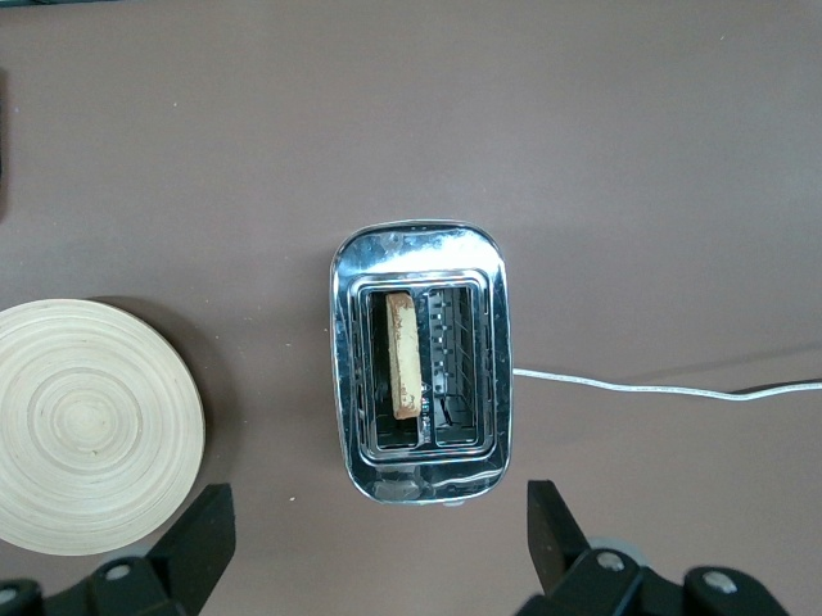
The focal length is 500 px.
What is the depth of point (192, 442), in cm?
57.7
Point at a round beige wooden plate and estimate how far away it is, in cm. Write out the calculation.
Position in the image: (100, 410)
Endpoints: (102, 304), (102, 551)
Apparent span = 551 - 304 = 247 px
Physical span ~ 29.2 cm
Depth = focal length * physical span / apparent span = 500 * 29.2 / 247 = 59.1 cm
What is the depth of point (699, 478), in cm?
64.2
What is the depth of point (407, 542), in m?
0.64
